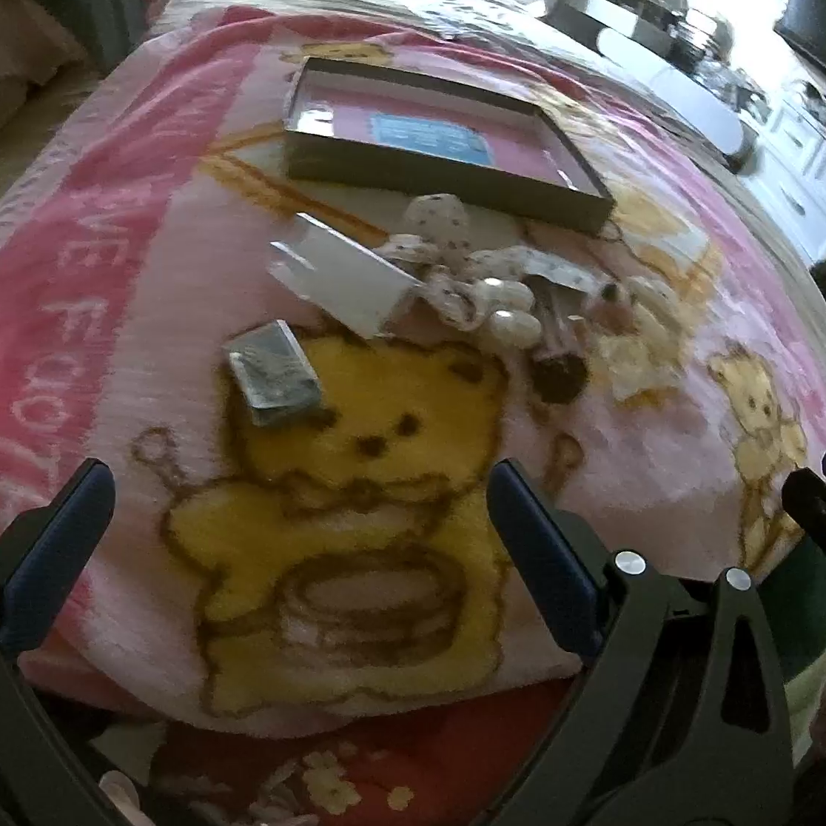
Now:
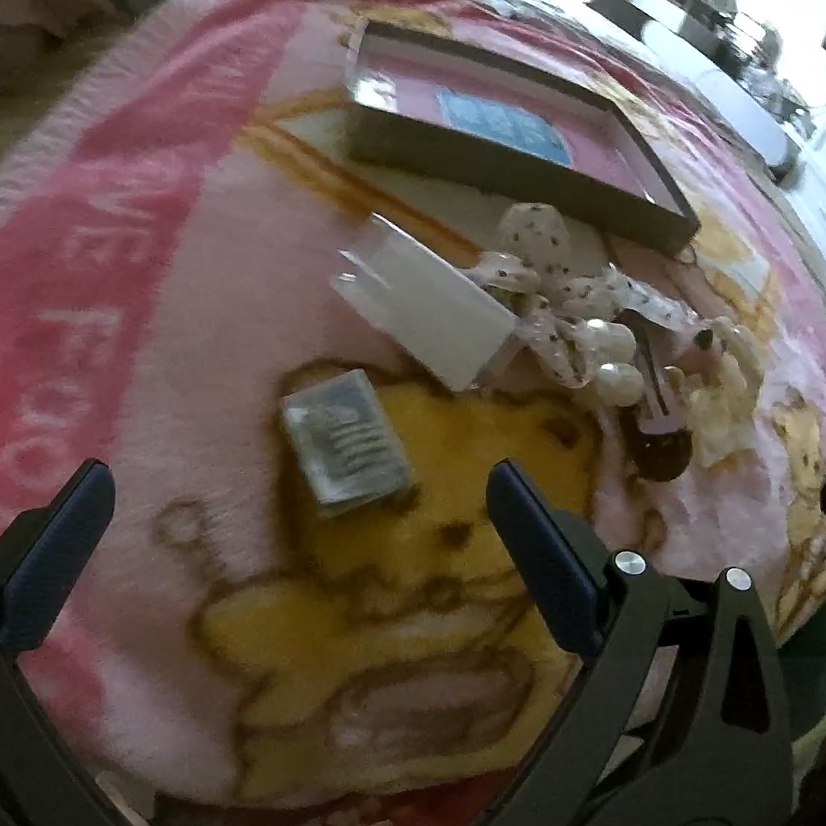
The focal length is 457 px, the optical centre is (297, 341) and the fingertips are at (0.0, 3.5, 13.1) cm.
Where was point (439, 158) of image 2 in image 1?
[365, 169]
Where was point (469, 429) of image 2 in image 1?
[381, 369]
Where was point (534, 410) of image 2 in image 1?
[442, 356]
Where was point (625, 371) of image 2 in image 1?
[520, 317]
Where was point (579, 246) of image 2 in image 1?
[487, 228]
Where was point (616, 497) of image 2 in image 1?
[523, 422]
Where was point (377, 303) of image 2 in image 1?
[303, 280]
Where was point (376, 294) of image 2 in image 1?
[302, 274]
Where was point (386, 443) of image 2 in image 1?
[301, 369]
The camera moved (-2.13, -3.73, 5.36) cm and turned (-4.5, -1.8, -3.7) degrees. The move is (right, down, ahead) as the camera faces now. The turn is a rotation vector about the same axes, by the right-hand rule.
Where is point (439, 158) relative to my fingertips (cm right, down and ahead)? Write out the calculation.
Same point in image 1: (365, 169)
Lens distortion: too large to triangulate
Estimated depth ~ 26.9 cm
Right of the camera ~ 9.2 cm
Down from the camera ~ -11.9 cm
Offset = (right, down, depth) - fingertips = (9.2, -11.9, 26.9) - (0.0, 3.5, 13.1) = (9.2, -15.4, 13.8) cm
Between the fingers? no
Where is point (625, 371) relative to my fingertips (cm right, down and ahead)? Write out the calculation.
Same point in image 1: (520, 317)
Lens distortion: too large to triangulate
Estimated depth ~ 17.1 cm
Right of the camera ~ 15.1 cm
Down from the camera ~ 1.4 cm
Offset = (right, down, depth) - fingertips = (15.1, 1.4, 17.1) - (0.0, 3.5, 13.1) = (15.1, -2.1, 4.0) cm
Between the fingers? no
